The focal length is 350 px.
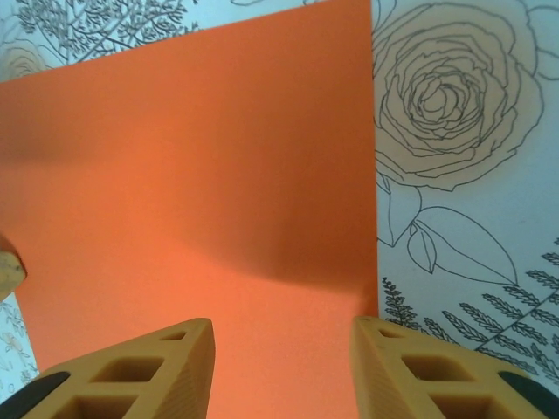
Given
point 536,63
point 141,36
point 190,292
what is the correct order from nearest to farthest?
1. point 536,63
2. point 141,36
3. point 190,292

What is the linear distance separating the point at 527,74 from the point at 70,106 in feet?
0.456

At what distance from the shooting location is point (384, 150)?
81 millimetres

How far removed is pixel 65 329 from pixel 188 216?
11.5 cm

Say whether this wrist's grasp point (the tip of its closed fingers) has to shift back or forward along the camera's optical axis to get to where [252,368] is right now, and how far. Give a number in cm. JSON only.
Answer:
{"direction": "forward", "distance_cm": 2.7}

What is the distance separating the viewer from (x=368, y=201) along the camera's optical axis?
0.282ft

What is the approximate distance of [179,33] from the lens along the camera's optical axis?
97mm

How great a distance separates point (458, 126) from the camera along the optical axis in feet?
0.239

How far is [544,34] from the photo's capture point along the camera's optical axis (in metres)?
0.063

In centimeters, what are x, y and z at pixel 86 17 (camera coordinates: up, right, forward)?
(6.2, -6.3, 11.0)

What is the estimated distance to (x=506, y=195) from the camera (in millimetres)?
72

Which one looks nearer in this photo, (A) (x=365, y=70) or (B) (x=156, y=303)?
(A) (x=365, y=70)

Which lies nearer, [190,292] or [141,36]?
[141,36]

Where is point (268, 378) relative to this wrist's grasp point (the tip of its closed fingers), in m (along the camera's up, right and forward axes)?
(-0.024, -0.005, 0.025)

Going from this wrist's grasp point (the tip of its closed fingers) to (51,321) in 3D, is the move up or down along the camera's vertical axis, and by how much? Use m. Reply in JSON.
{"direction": "down", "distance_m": 0.025}

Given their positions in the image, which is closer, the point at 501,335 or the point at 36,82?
the point at 501,335

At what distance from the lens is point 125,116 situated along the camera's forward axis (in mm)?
115

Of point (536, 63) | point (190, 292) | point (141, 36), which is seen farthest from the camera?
point (190, 292)

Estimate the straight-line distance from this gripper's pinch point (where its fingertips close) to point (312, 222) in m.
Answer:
0.032

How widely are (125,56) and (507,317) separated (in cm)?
12.8

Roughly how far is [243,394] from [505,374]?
0.092 metres

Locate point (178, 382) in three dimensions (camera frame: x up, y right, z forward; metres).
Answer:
(-0.033, -0.019, 0.064)

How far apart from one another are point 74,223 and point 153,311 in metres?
0.050

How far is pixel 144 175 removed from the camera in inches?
4.65

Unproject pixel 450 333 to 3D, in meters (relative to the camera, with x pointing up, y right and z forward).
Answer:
(-0.031, 0.043, 0.086)

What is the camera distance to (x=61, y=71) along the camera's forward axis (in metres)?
0.122
